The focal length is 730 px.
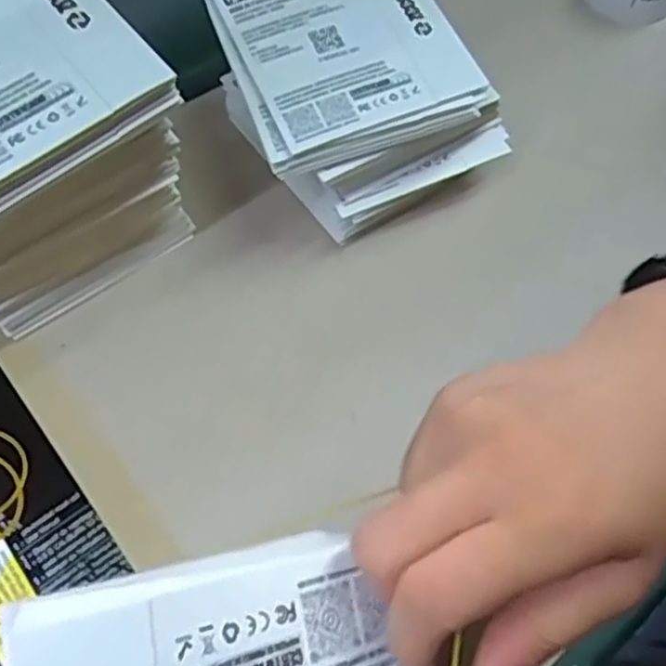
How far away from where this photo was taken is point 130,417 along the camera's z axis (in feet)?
1.20

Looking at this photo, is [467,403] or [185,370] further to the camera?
[185,370]

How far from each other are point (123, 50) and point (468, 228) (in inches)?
9.34

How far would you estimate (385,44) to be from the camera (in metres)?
0.38

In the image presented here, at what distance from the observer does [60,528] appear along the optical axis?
0.34 metres

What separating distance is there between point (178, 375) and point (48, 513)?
0.09 meters

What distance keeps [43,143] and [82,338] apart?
0.442 feet

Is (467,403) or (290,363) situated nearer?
(467,403)

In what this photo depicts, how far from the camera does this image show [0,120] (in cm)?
27.6

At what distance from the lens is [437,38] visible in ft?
1.25

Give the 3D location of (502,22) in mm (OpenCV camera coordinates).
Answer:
(123, -227, 520)

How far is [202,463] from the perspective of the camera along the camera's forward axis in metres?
0.37

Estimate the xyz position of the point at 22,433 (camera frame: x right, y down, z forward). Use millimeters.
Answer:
(-151, 48, 352)

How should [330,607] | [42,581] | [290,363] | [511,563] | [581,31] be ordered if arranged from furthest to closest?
[581,31]
[290,363]
[42,581]
[330,607]
[511,563]

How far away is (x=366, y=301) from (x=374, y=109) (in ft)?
0.38

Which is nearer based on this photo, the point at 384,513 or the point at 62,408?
the point at 384,513

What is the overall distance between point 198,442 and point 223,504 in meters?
0.04

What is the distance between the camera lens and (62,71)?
0.935 feet

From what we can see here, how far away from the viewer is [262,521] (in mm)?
358

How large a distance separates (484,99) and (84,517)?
0.937ft

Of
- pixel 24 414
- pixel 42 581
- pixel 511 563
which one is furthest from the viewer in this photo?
pixel 24 414

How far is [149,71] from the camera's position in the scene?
0.952 feet

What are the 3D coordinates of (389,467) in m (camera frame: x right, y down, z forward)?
(0.030, 0.072, 0.394)
